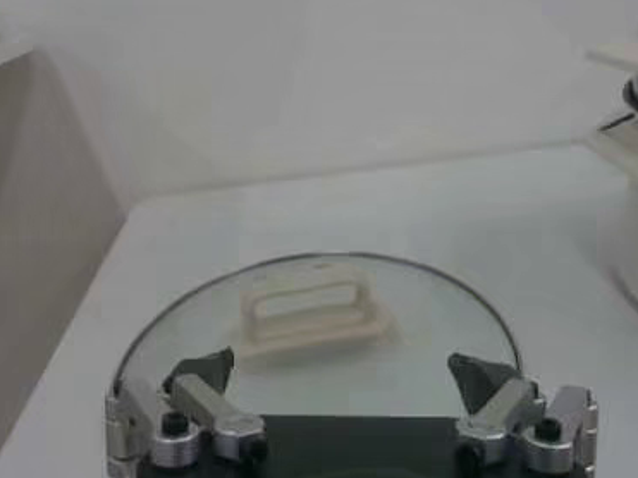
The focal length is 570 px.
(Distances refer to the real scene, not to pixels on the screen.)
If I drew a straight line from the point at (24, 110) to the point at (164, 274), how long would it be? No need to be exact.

0.29 m

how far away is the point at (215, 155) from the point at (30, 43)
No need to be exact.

0.23 m

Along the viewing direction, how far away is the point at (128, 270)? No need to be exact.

0.55 m

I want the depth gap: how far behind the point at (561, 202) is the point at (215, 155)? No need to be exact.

0.12 m

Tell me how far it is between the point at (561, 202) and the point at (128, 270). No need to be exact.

0.44 m

